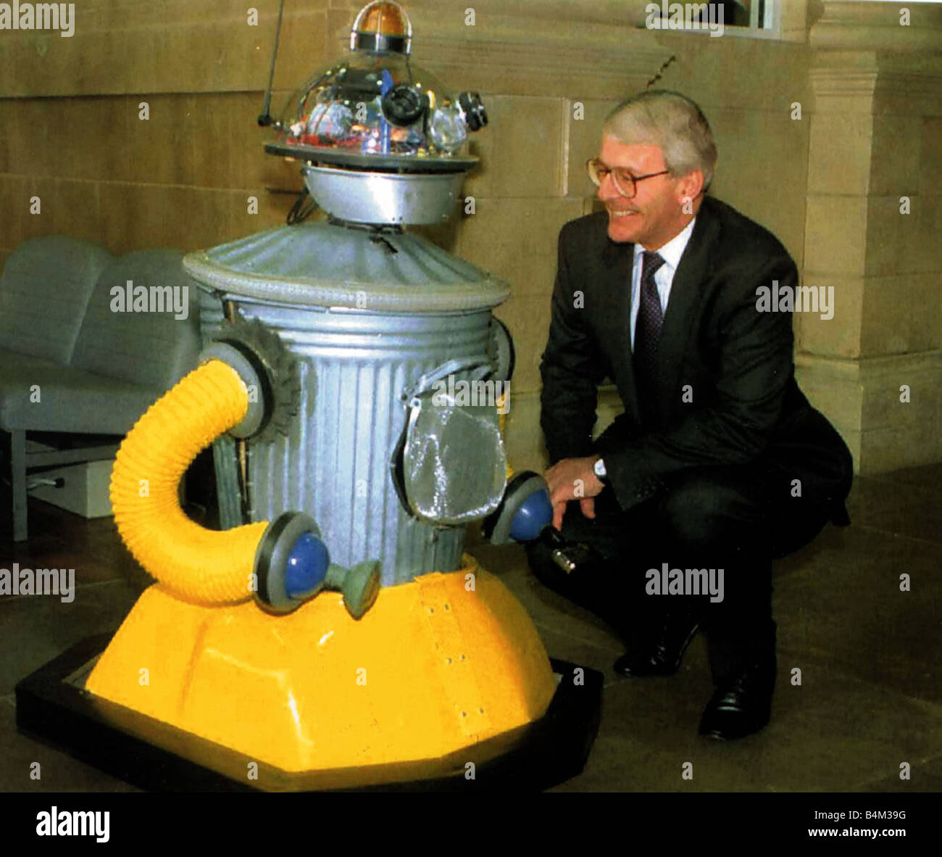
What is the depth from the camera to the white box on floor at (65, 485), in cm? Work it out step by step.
Edge pixels: (27, 489), (109, 489)
Physical size parallel to the image plane ≈ 30.7 cm
Size in pixels = 109 - 27 = 82 px
Focal length ≈ 1540 px
Distance = focal length · physical size / size in pixels = 1540 · 30.7 / 82 = 576.6 cm
